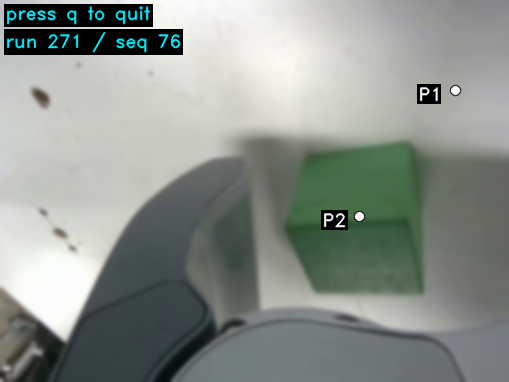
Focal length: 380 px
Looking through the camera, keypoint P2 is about 117 mm away.
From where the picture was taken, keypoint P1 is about 120 mm away.
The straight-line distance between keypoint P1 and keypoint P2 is 50 mm.
